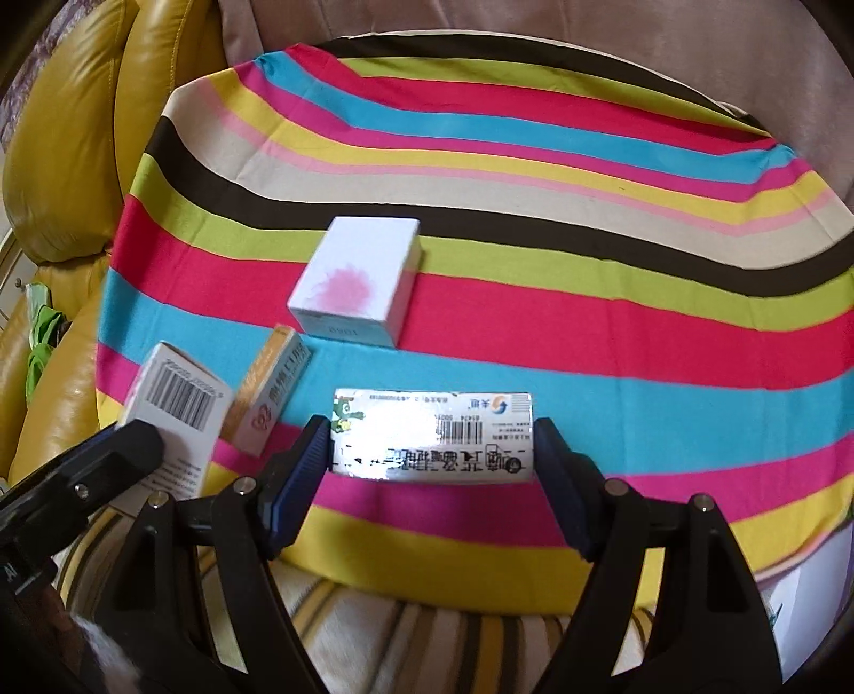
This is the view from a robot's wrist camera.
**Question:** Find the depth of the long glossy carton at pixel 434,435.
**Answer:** Its depth is about 10.6 centimeters.

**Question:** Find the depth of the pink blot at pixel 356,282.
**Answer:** Its depth is about 19.5 centimeters.

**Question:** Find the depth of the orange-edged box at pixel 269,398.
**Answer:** Its depth is about 17.2 centimeters.

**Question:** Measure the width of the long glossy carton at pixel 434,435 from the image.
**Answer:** I'd put it at 3.1 centimeters.

